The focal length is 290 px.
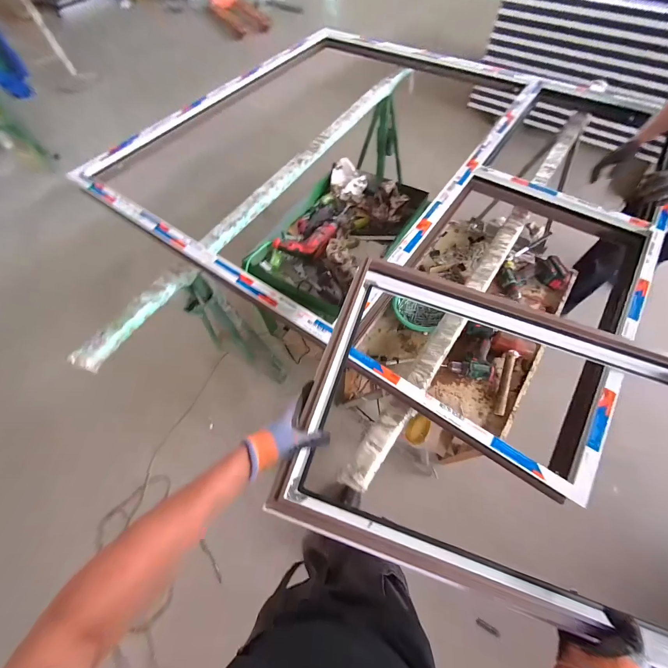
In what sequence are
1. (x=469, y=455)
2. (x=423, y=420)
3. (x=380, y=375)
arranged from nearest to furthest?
(x=380, y=375) < (x=423, y=420) < (x=469, y=455)

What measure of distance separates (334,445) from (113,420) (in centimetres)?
133.6

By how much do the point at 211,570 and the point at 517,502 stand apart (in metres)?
1.311

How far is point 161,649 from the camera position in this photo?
1.125m

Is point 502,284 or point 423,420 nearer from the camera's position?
point 423,420

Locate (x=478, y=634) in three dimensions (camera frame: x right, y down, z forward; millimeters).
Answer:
(595, 1238, 1194)

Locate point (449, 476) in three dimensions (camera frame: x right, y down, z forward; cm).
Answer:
(53.4, 66.0, 134.3)

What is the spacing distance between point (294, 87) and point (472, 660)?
341.8 centimetres

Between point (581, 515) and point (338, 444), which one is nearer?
point (581, 515)

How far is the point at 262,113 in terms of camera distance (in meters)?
2.193

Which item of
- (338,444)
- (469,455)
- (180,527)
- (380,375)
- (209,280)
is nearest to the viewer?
(180,527)

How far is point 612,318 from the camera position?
0.806 m

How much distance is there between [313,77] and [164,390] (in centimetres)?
248.7

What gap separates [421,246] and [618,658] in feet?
2.907

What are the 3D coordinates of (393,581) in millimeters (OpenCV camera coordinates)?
(116, 486, 569)

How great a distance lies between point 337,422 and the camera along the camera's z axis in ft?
4.937

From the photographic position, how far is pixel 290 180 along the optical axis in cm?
120.1

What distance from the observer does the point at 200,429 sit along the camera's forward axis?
171.5cm

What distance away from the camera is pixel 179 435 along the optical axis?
1632 mm

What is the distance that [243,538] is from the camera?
4.320 feet

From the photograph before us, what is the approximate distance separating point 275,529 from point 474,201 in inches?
93.60

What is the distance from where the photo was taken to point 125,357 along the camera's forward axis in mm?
1666

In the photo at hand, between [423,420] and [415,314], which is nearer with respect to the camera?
[423,420]
